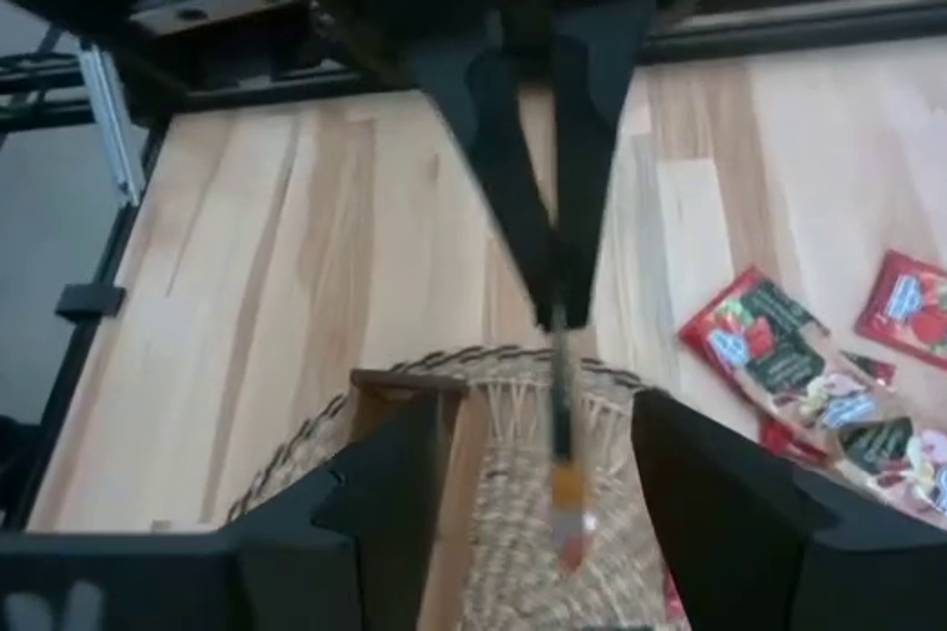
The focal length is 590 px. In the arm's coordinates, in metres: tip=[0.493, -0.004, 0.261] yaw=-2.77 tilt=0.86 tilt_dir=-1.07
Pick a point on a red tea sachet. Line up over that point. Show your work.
Red tea sachet: at (938, 315)
Going straight down, the gripper lands at: (567, 555)
Offset right in the image: about 0.242 m
Offset up in the image: about 0.135 m
Image right, in the arm's axes = (cos(yaw), sin(yaw)) = (cos(-2.77), sin(-2.77)) = (-0.932, -0.363)
Image up, in the arm's axes = (-sin(yaw), cos(yaw)) = (0.363, -0.932)
Move = offset right * image right + offset up * image up = 0.242 * (-0.932, -0.363) + 0.135 * (0.363, -0.932) = (-0.177, -0.214) m
Target = tip + move = (0.493, -0.004) + (-0.177, -0.214) = (0.316, -0.218) m
Length of the move = sqrt((-0.177)^2 + (-0.214)^2) = 0.278 m
Lined up before the move (within 0.02 m)? 0.278 >= 0.02, so no
